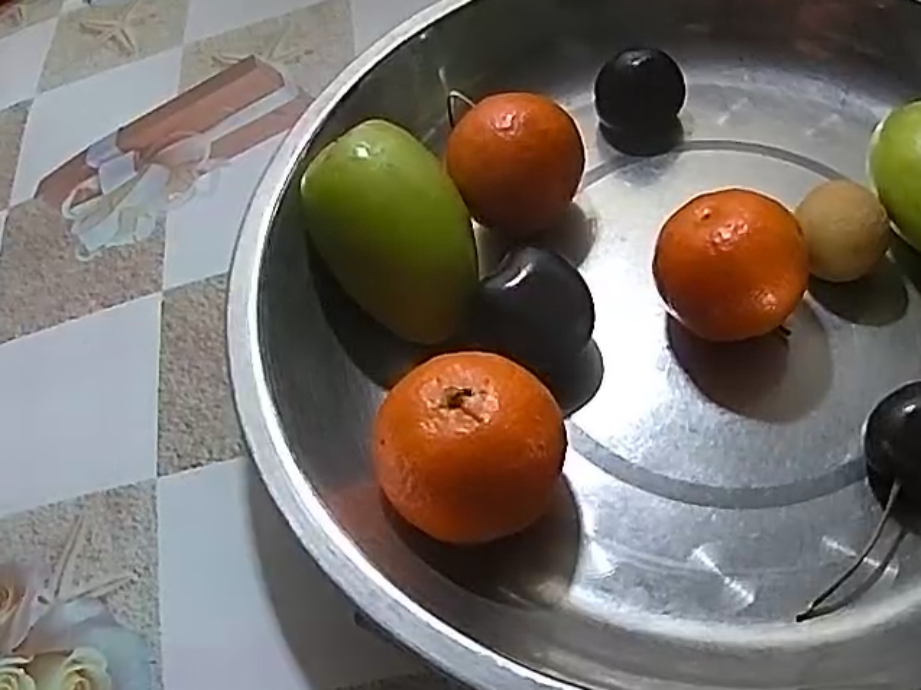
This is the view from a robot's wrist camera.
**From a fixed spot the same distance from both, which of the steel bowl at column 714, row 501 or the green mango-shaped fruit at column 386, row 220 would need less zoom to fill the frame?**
the steel bowl

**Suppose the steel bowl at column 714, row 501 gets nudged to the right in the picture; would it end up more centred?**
no

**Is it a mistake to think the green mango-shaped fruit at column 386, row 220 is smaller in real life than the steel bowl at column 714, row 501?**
no

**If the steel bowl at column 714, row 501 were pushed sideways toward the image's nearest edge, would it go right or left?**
right

